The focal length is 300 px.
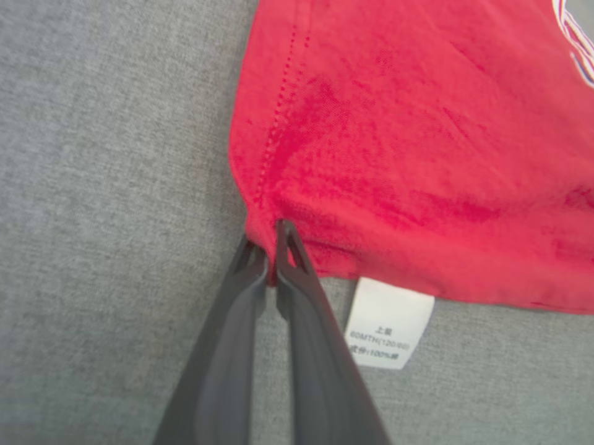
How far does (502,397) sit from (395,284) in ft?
0.260

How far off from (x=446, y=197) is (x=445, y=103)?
41 mm

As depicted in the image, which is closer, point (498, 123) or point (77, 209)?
point (77, 209)

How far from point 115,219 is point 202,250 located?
2.7 cm

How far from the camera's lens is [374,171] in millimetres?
119

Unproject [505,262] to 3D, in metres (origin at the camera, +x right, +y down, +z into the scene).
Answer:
(0.092, 0.018, 0.143)

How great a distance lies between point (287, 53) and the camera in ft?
0.343

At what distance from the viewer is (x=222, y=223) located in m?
0.096

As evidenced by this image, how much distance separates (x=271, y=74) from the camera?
0.336 feet

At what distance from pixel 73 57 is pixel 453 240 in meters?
0.155

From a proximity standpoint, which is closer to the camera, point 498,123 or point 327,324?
point 327,324

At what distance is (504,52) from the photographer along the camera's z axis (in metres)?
0.143

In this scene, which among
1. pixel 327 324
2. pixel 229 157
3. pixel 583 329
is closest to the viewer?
pixel 327 324

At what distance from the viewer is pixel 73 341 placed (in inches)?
3.01

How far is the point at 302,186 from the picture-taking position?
0.107 meters

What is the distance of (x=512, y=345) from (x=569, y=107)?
0.119 meters

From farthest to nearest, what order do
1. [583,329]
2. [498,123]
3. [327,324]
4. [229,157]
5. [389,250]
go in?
[583,329]
[498,123]
[389,250]
[229,157]
[327,324]

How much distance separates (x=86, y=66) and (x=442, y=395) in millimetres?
177

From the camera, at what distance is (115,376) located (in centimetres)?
8.0

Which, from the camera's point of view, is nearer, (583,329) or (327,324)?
(327,324)

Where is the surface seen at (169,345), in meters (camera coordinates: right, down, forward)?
(-0.038, 0.037, 0.087)

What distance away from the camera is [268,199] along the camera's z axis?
10.2cm

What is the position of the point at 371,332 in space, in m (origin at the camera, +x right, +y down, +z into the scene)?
(0.026, 0.039, 0.112)
